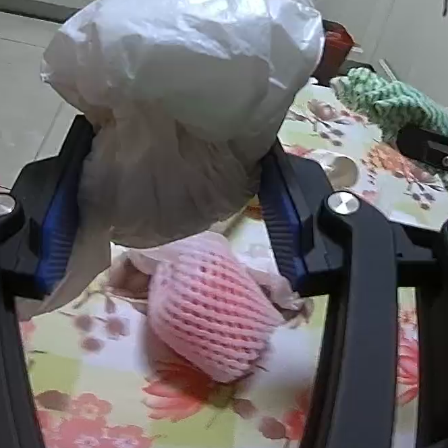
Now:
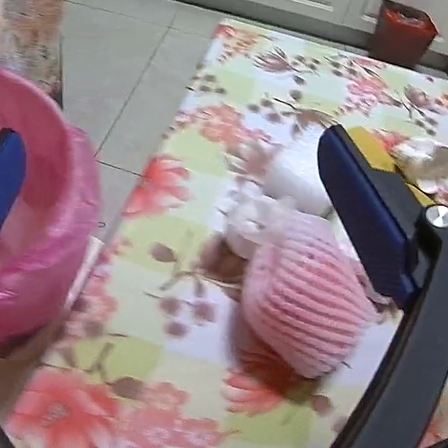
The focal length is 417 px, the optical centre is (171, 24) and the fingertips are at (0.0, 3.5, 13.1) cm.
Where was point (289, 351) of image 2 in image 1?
[200, 359]
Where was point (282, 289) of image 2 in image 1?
[180, 302]
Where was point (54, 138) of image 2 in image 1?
out of view
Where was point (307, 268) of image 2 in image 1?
[201, 281]
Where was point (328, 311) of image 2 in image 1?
[228, 319]
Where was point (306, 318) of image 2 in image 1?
[208, 327]
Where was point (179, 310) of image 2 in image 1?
[93, 326]
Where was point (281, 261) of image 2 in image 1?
[177, 275]
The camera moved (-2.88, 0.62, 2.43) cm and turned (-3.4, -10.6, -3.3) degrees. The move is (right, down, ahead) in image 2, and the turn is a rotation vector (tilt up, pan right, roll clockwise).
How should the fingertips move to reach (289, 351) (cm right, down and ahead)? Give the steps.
In image 1: (200, 359)
Lens distortion: too large to triangulate
Depth ~ 19.1 cm
Right of the camera ~ 7.3 cm
Down from the camera ~ 20.3 cm
From the fingertips = (right, down, depth) - fingertips = (7.3, 20.3, 19.1) - (0.0, 3.5, 13.1) = (7.3, 16.8, 6.0) cm
Between the fingers? no
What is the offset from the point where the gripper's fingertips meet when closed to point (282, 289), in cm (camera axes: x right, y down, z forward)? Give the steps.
In image 1: (180, 302)
Lens distortion: too large to triangulate
Depth ~ 20.6 cm
Right of the camera ~ 6.6 cm
Down from the camera ~ 15.9 cm
From the fingertips = (right, down, depth) - fingertips = (6.6, 15.9, 20.6) - (0.0, 3.5, 13.1) = (6.6, 12.4, 7.5) cm
Between the fingers? no
